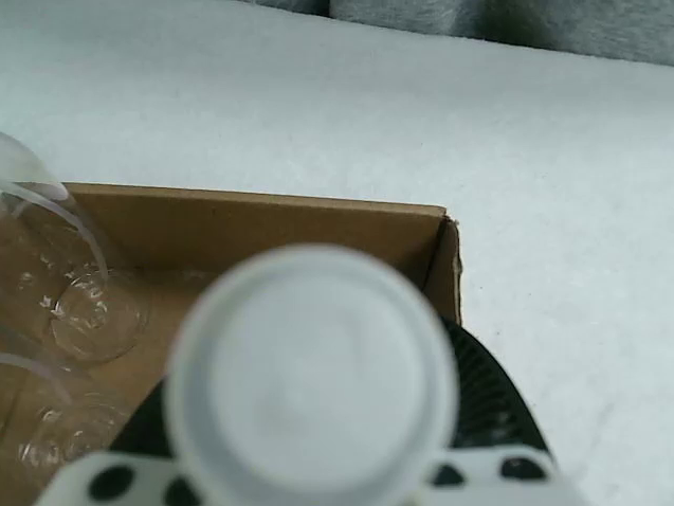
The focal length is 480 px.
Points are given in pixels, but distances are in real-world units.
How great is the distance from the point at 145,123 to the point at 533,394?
23.1 cm

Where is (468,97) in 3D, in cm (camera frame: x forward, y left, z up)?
(25.6, -7.1, 8.3)

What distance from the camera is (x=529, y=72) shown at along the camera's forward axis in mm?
265

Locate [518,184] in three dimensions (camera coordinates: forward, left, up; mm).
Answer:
(232, -89, 33)

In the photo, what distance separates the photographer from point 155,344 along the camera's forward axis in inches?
7.48

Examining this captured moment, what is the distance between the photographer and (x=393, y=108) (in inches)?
9.93

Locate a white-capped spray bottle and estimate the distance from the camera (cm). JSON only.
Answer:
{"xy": [310, 369], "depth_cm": 10.2}

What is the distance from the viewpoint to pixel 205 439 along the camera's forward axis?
0.090 metres

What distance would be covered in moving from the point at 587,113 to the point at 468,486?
238mm

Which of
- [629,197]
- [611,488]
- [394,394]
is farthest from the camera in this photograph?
[629,197]

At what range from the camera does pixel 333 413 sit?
97 millimetres

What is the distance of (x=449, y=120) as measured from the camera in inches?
9.82

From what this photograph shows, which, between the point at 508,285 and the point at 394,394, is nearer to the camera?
the point at 394,394

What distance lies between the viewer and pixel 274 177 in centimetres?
23.2

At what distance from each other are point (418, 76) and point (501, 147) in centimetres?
6.1

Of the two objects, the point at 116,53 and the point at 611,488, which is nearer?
the point at 611,488

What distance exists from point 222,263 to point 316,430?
0.108m

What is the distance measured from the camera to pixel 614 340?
194 mm
